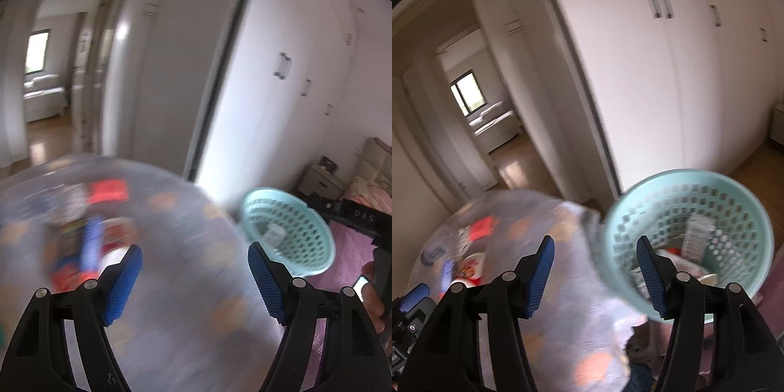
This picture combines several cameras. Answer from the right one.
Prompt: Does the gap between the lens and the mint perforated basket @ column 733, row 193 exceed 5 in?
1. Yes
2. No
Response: 1

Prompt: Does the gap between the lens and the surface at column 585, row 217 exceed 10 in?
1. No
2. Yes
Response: 2

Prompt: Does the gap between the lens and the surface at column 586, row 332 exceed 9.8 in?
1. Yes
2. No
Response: 2

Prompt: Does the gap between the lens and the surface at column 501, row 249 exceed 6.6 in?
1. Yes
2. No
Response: 1

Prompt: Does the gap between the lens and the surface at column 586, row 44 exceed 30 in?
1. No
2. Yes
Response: 1

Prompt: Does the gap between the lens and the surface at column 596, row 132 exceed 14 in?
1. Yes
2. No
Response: 1

